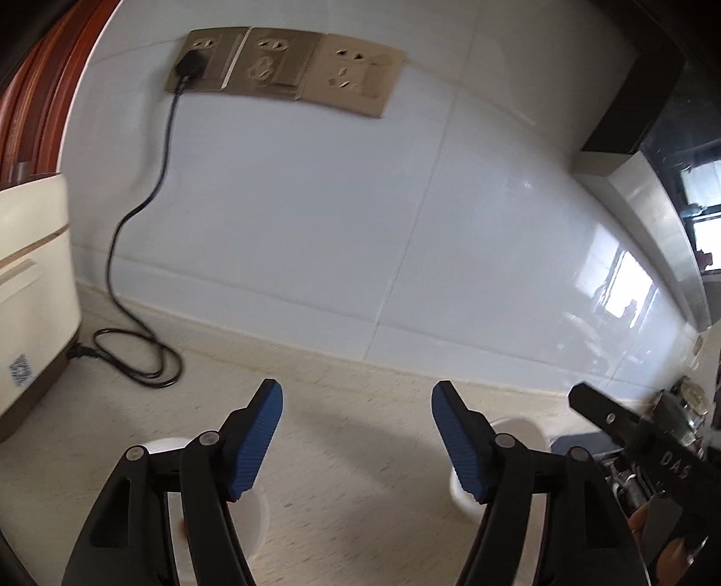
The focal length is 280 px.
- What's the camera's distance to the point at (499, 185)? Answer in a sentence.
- By my estimate, the point at (499, 185) is 251 mm from the camera.
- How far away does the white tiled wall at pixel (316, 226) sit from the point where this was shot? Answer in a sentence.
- The distance from the camera to the white tiled wall at pixel (316, 226) is 264 mm.
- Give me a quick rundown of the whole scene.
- A two-part view of black gripper jaws over a light speckled countertop, with white dishes partly hidden behind them. A cream appliance sits on the left, with a black cord running up to a row of outlets on the wall. On the right there's a range hood edge and some metallic items, with a hand near the bottom corner.
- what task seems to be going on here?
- It looks like a gripper is being used to handle the white dishes or what's in them, though the exact task isn't clear.
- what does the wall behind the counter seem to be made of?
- It looks like glossy ceramic tile.
